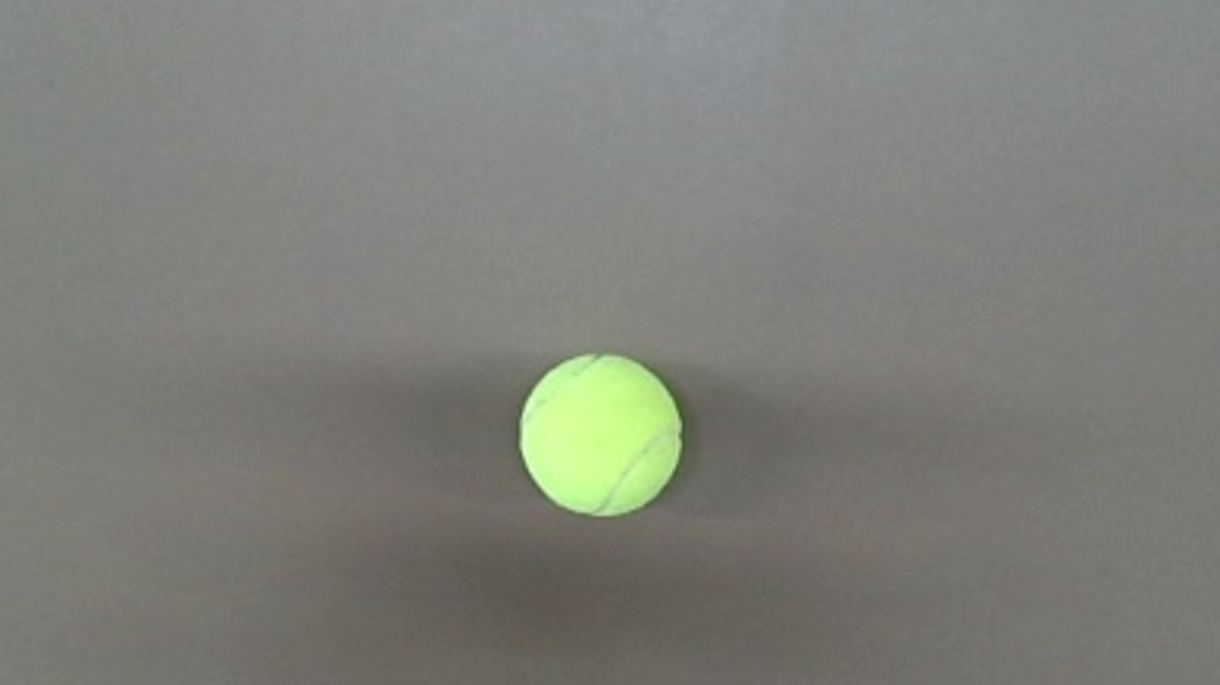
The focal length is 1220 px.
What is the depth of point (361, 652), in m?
0.550
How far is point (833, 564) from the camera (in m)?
0.530
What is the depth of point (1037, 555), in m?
0.523
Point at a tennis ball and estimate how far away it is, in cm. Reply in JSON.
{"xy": [599, 423], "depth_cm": 47.8}
